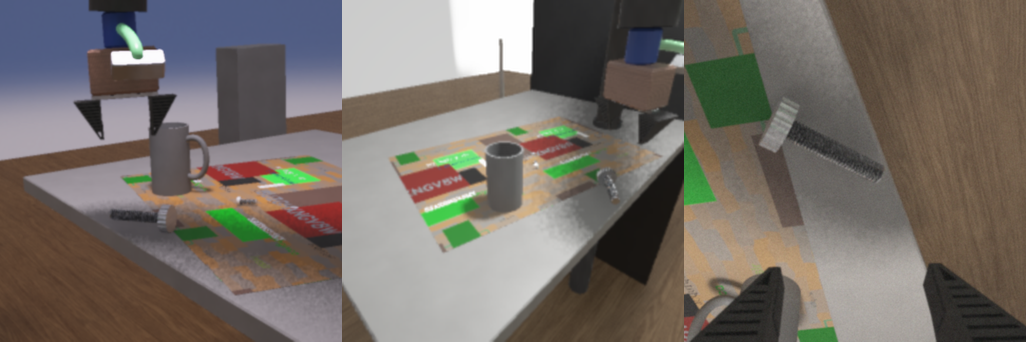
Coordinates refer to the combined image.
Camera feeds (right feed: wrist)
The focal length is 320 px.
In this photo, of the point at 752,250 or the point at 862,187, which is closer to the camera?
the point at 862,187

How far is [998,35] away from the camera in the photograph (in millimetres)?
992

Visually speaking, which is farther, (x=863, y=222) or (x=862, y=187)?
(x=863, y=222)

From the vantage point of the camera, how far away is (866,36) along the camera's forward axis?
96.1cm

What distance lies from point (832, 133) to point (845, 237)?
0.114m

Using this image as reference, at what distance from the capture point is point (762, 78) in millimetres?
219

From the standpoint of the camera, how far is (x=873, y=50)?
98.6 cm

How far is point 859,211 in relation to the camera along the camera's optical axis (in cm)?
29.4

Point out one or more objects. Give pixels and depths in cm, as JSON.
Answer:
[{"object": "bolt", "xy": [815, 142], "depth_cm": 22.3}]

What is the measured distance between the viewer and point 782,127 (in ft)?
0.662

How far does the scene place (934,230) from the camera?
1.437 m

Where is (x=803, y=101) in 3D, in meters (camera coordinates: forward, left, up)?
(0.231, 0.038, 0.050)

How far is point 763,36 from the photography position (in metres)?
0.204

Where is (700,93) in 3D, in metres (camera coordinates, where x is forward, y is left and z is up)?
(0.221, 0.109, 0.055)

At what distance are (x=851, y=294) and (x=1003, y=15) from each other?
3.097ft

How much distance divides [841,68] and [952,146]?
104.5 centimetres

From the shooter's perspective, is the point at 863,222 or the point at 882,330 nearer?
the point at 863,222

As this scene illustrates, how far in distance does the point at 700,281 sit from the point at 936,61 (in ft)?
3.034
